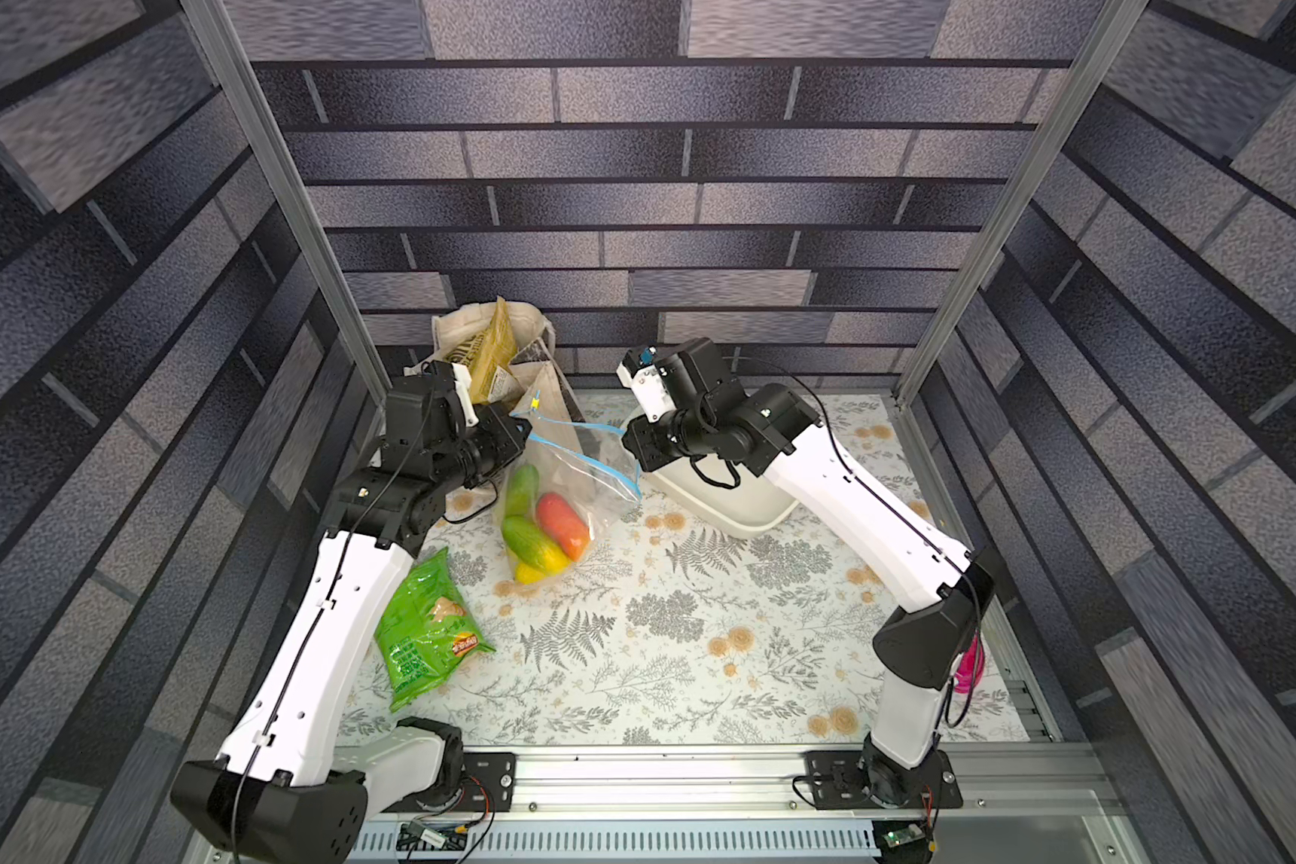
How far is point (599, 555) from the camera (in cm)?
98.2
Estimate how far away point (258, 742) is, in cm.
38.5
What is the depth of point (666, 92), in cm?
81.9
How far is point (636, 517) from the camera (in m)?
1.029
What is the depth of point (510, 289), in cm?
107.0
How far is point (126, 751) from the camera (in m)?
0.618
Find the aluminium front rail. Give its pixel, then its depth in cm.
(742, 819), 73.1 cm
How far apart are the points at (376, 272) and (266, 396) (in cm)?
31.5
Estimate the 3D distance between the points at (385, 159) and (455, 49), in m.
0.205
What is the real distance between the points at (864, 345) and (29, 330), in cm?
128.3
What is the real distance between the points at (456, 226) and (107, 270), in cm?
50.6
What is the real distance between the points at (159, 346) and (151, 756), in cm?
49.2
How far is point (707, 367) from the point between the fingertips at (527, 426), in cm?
27.2
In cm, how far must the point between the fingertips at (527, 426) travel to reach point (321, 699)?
39.3
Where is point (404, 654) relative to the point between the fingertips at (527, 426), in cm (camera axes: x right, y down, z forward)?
-19.6, 33.5, 8.7
